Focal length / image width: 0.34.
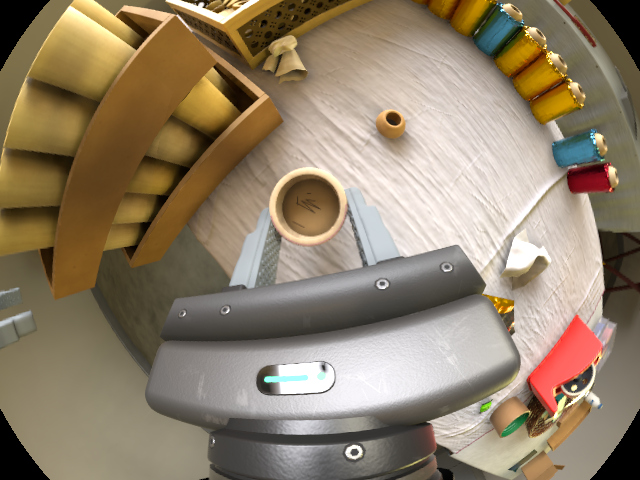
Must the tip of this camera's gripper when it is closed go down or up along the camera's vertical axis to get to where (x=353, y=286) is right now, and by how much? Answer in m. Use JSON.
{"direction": "down", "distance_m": 0.035}

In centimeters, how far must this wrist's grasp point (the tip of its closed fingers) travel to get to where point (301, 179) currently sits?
2.2

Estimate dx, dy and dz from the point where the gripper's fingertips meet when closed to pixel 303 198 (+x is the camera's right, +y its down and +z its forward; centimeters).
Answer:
(-0.5, -0.6, -0.8)

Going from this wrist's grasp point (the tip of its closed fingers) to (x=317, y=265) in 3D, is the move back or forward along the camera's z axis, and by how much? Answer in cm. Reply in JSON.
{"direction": "forward", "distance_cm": 10.0}

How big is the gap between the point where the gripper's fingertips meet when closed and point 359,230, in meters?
0.056

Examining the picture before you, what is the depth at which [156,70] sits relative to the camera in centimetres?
8.2

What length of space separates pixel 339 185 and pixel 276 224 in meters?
0.045

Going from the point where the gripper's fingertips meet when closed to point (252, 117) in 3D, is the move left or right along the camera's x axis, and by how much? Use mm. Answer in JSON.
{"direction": "left", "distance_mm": 62}

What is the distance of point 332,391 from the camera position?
39mm

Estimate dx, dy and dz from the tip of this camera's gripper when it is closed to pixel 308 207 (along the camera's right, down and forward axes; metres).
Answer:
(-0.002, 0.000, -0.007)

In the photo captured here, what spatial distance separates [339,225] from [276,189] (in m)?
0.045

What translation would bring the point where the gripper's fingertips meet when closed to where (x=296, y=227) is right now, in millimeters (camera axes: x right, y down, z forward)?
(-10, 13, -5)

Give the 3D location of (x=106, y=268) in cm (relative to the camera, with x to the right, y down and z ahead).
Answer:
(-177.8, 23.7, 118.1)

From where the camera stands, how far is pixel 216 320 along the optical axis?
0.062 m

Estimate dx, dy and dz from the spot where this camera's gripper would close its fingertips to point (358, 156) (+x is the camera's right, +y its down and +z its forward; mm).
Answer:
(50, -74, 83)

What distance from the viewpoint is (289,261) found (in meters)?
0.254

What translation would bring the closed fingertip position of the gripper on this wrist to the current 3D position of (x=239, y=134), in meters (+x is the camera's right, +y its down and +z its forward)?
(-0.077, -0.087, 0.045)

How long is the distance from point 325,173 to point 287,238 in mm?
46

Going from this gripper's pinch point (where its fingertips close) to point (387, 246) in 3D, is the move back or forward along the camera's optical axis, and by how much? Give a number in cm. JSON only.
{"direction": "back", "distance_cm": 6.2}

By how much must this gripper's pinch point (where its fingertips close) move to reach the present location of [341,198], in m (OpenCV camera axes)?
(0.018, -0.003, -0.024)
